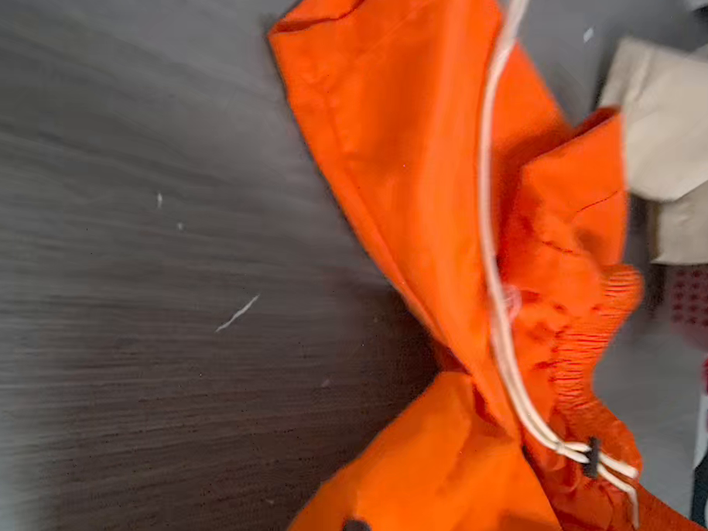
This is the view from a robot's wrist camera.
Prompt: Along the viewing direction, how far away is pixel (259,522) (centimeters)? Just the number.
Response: 24.1

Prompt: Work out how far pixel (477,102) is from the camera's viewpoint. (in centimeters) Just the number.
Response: 28.3

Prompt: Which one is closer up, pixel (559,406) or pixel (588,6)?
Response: pixel (559,406)

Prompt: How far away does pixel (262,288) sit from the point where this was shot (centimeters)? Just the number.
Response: 23.3

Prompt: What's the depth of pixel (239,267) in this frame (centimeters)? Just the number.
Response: 22.5

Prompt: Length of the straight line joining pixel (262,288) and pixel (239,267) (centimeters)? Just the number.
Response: 1.5

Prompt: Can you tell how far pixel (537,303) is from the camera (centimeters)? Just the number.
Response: 31.2

